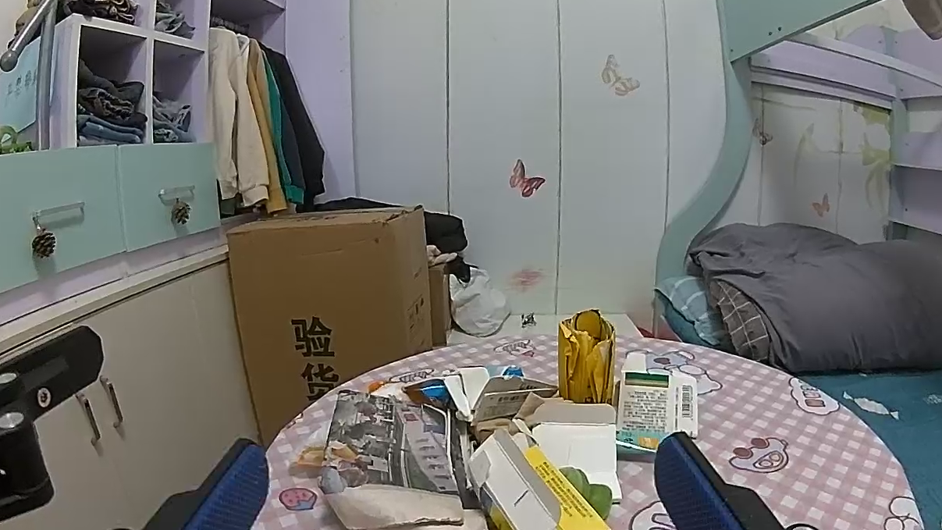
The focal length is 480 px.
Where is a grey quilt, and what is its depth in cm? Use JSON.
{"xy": [834, 307], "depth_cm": 97.0}
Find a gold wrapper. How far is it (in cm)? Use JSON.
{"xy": [586, 358], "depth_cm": 39.8}
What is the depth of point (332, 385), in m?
1.15
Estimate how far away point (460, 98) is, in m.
1.60
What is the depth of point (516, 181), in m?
1.66
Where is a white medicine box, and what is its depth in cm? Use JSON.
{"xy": [647, 413], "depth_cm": 38.5}
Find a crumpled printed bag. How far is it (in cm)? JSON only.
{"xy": [397, 456], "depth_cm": 32.3}
